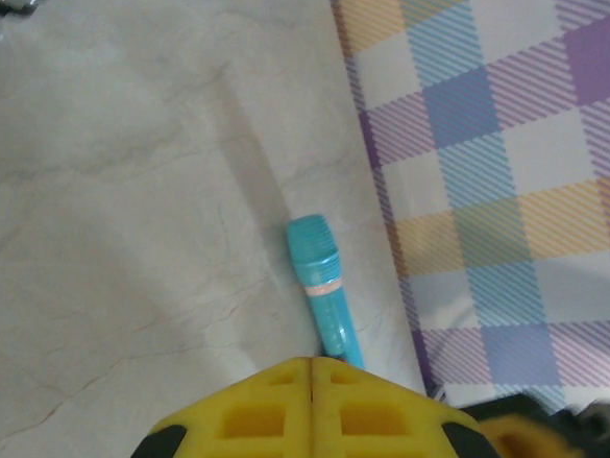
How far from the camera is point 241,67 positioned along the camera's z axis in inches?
15.42

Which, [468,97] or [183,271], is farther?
[468,97]

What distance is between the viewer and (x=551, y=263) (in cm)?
52.7

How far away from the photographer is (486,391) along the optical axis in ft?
1.99

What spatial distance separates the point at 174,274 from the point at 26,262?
94 mm

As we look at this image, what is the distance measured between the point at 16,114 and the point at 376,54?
50.2 cm

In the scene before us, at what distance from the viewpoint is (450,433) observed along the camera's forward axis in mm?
60

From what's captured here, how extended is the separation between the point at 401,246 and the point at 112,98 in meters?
0.47

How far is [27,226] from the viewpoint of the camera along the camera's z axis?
224 millimetres

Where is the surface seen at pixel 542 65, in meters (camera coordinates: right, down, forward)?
(0.291, -0.200, 0.493)

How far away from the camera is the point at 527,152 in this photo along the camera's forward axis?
0.52m

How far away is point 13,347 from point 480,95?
1.831 feet

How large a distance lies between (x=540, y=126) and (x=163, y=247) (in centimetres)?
47.3

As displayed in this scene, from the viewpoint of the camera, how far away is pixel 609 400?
0.52 m

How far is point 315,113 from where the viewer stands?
485 millimetres

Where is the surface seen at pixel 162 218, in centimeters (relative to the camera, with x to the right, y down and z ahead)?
(-10.2, -0.7, 29.3)

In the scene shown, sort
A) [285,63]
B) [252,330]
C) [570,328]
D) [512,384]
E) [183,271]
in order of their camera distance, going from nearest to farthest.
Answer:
[183,271]
[252,330]
[285,63]
[570,328]
[512,384]

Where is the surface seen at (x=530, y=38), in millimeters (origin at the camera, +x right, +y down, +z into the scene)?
(277, -235, 495)

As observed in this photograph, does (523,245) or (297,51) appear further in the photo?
(523,245)

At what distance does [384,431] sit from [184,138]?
29.2cm

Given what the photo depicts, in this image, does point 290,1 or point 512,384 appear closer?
point 290,1

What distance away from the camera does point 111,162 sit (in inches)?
10.61

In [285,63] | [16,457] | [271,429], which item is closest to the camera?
[271,429]
